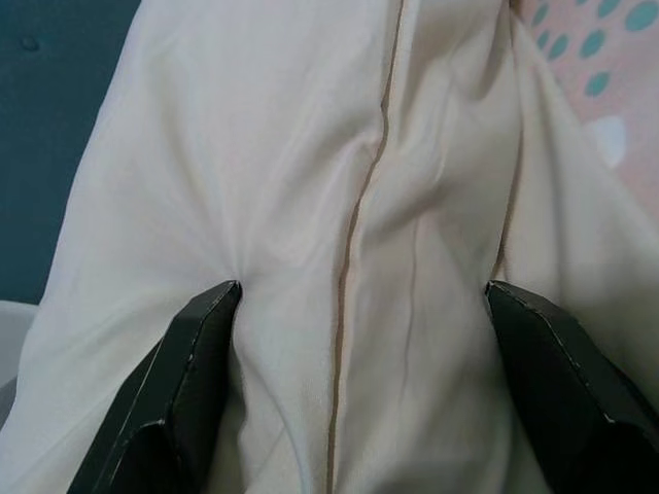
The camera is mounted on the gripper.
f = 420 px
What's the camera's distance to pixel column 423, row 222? Approximately 9.3 cm
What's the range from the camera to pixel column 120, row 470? Approximately 6.1 cm
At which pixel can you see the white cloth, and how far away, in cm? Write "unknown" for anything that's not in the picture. column 340, row 237, 9.0 cm
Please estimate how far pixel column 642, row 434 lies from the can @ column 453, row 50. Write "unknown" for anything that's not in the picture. unknown
